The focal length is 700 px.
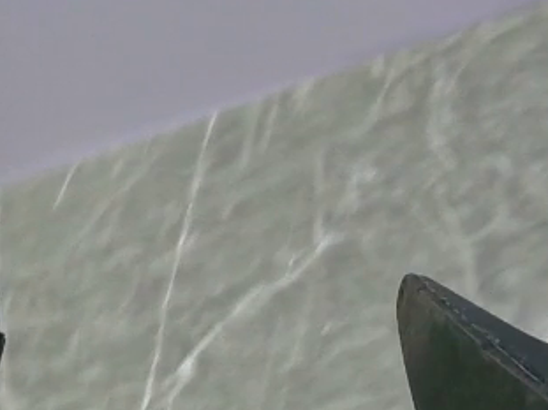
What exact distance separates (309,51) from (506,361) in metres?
0.567

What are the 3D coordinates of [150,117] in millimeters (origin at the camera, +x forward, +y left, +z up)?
(672, 121, 86)

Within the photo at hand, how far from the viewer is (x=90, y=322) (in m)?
0.540

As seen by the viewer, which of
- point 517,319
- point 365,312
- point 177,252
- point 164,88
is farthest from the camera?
point 164,88

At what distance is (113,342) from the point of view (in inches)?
20.51

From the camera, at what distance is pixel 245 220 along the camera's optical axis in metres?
0.563

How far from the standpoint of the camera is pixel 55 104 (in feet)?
2.118

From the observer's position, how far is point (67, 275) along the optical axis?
58.4 centimetres

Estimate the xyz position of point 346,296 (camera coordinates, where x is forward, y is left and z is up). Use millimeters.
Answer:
(487, -50, -64)

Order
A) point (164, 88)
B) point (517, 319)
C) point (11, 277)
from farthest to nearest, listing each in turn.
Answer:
point (164, 88), point (11, 277), point (517, 319)

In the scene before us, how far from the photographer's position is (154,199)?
2.012 feet

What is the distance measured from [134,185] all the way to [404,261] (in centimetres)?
26.8

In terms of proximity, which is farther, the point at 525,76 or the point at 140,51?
the point at 140,51

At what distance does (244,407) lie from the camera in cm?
45.3

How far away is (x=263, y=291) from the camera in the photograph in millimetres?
512

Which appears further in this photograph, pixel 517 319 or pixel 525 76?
pixel 525 76

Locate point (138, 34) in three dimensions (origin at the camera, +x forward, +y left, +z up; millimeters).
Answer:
(603, 120, 150)

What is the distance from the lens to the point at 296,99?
644 mm

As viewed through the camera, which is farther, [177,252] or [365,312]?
[177,252]

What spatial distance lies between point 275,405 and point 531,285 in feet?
0.589

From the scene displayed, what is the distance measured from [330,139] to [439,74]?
0.366ft

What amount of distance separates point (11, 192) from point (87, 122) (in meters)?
0.112

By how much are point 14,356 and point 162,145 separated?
0.239 meters
